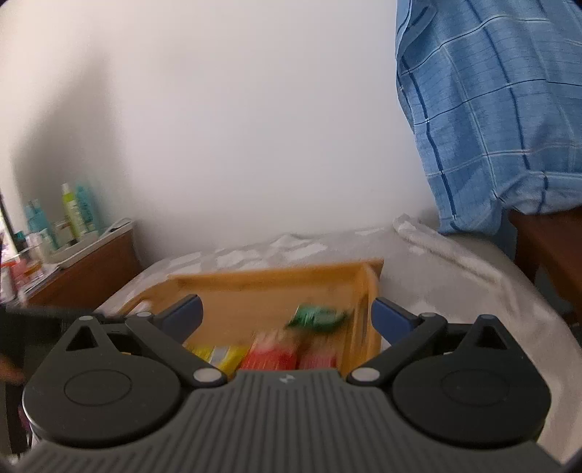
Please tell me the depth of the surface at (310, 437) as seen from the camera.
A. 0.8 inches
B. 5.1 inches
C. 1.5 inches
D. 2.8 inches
C

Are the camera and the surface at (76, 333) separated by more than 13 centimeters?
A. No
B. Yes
A

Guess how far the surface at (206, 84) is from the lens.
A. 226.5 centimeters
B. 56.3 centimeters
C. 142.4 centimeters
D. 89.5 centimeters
B

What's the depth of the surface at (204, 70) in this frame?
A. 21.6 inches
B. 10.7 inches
A

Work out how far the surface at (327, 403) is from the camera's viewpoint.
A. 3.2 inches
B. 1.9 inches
B

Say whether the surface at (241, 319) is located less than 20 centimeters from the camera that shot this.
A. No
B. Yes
A

